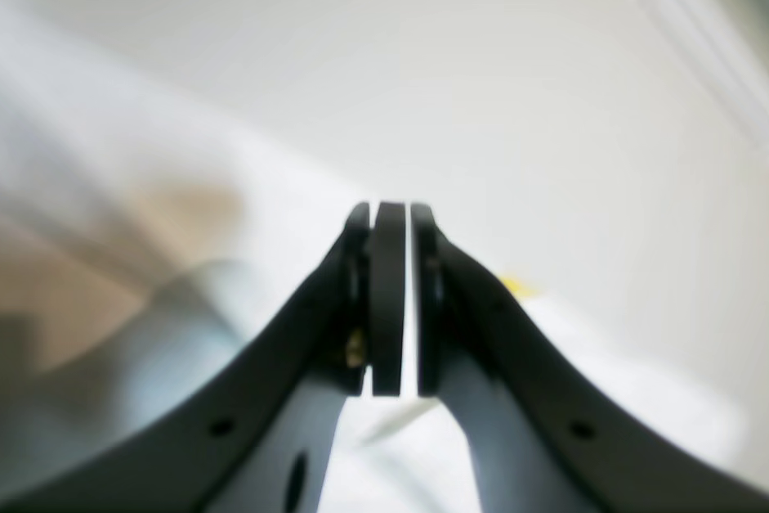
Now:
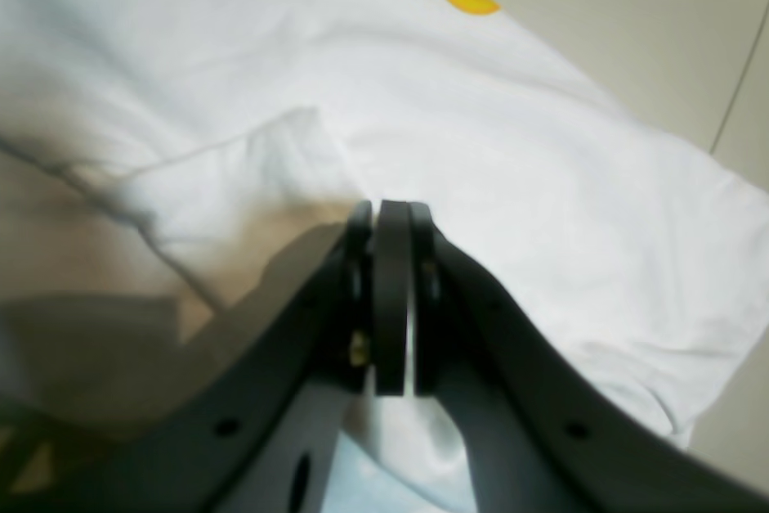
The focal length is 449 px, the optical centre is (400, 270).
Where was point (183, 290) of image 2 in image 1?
hidden
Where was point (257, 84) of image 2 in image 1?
hidden
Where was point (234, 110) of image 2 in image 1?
hidden
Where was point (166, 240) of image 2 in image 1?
hidden
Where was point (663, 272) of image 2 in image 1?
hidden
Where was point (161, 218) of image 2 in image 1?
hidden
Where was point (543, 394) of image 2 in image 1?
on the gripper
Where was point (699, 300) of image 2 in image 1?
hidden
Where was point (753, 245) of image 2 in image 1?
hidden
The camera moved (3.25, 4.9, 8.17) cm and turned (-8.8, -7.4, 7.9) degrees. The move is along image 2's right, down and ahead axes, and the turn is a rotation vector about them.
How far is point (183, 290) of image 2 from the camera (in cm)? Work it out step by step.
In image 1: hidden, so can't triangulate
Estimated depth ≈ 13.6 cm
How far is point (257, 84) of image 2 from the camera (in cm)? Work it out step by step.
In image 1: hidden, so can't triangulate
Estimated depth ≈ 14.1 cm
